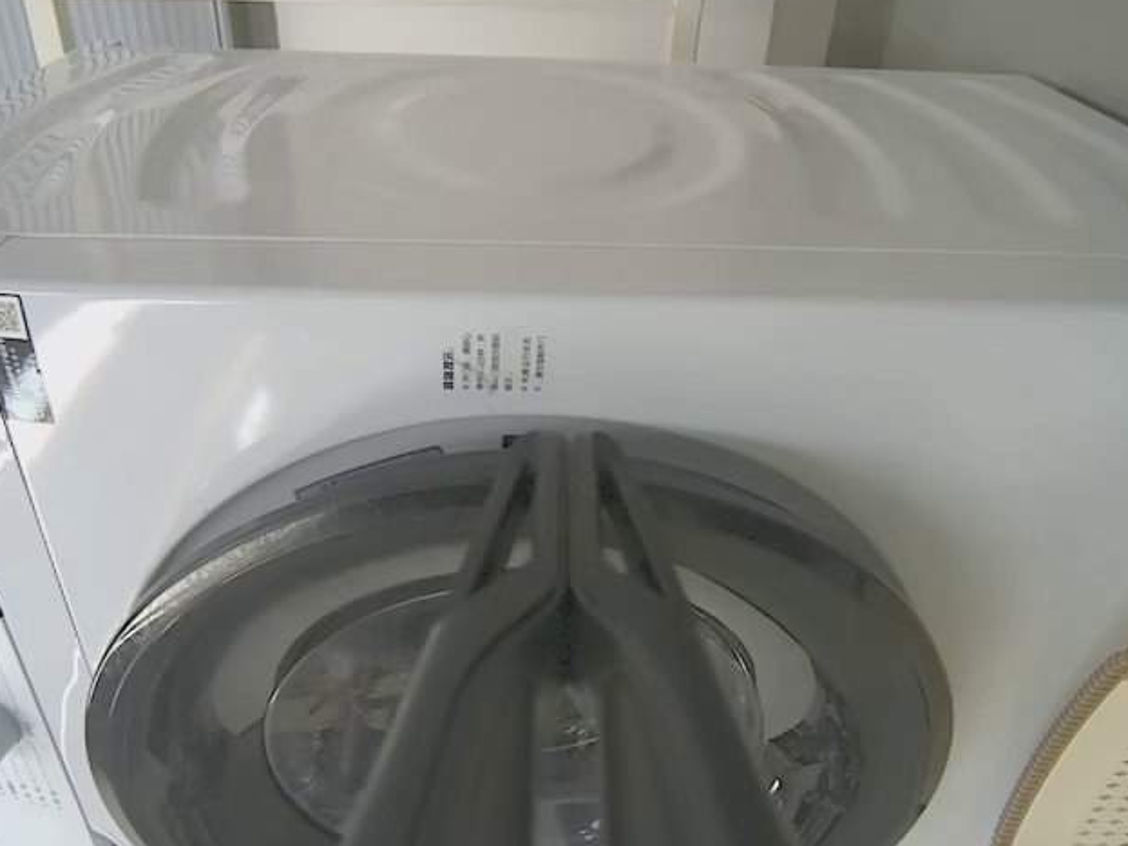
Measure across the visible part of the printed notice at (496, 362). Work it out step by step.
Real span ≈ 4.7 cm
Endpoints: (440, 362), (549, 362)
Span in pixels = 549 − 440 = 109 px
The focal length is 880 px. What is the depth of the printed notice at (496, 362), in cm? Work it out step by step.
Depth = focal length × real span ÷ span in pixels = 880 × 4.7 ÷ 109 = 37.9 cm
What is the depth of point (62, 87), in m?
0.580
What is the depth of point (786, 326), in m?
0.373
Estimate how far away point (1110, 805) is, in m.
0.508
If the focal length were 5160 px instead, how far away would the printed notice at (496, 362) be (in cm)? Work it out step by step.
Depth = focal length × real span ÷ span in pixels = 5160 × 4.7 ÷ 109 = 222.5 cm
